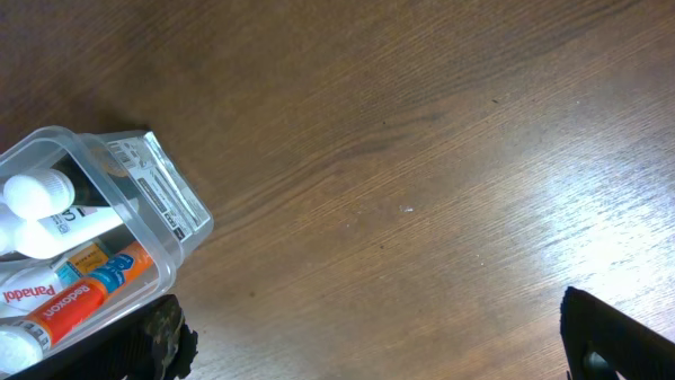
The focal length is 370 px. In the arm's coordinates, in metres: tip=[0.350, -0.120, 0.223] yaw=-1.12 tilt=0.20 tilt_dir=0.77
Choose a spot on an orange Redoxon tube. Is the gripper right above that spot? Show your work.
Orange Redoxon tube: at (59, 316)
Going straight down, the gripper lands at: (375, 157)
Offset right in the image ≈ -0.218 m
Offset up in the image ≈ -0.097 m
Image right, in the arm's axes = (cos(yaw), sin(yaw)) = (cos(-1.12), sin(-1.12)) = (0.436, -0.900)
Image up, in the arm's axes = (-sin(yaw), cos(yaw)) = (0.900, 0.436)
Move = offset right × image right + offset up × image up = -0.218 × (0.436, -0.900) + (-0.097) × (0.900, 0.436) = (-0.182, 0.154) m
Goal = tip + move = (0.350, -0.120) + (-0.182, 0.154) = (0.168, 0.034) m
Length of the move = √((-0.182)² + 0.154²) = 0.238 m
Lined up (within 0.02 m)? 0.238 ≥ 0.02, so no
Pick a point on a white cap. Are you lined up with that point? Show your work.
White cap: at (38, 190)
Going straight down, the gripper lands at: (375, 157)
Offset right in the image ≈ -0.204 m
Offset up in the image ≈ -0.002 m
Image right, in the arm's axes = (cos(yaw), sin(yaw)) = (cos(-1.12), sin(-1.12)) = (0.436, -0.900)
Image up, in the arm's axes = (-sin(yaw), cos(yaw)) = (0.900, 0.436)
Move = offset right × image right + offset up × image up = -0.204 × (0.436, -0.900) + (-0.002) × (0.900, 0.436) = (-0.091, 0.183) m
Goal = tip + move = (0.350, -0.120) + (-0.091, 0.183) = (0.259, 0.063) m
Length of the move = √((-0.091)² + 0.183²) = 0.204 m
Lined up (within 0.02 m)? 0.204 ≥ 0.02, so no
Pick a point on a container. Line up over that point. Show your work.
Container: at (126, 165)
Going straight down, the gripper lands at: (375, 157)
Offset right in the image ≈ -0.182 m
Offset up in the image ≈ 0.003 m
Image right, in the arm's axes = (cos(yaw), sin(yaw)) = (cos(-1.12), sin(-1.12)) = (0.436, -0.900)
Image up, in the arm's axes = (-sin(yaw), cos(yaw)) = (0.900, 0.436)
Move = offset right × image right + offset up × image up = -0.182 × (0.436, -0.900) + 0.003 × (0.900, 0.436) = (-0.077, 0.165) m
Goal = tip + move = (0.350, -0.120) + (-0.077, 0.165) = (0.273, 0.045) m
Length of the move = √((-0.077)² + 0.165²) = 0.182 m
Lined up before the move (within 0.02 m)? 0.182 ≥ 0.02, so no
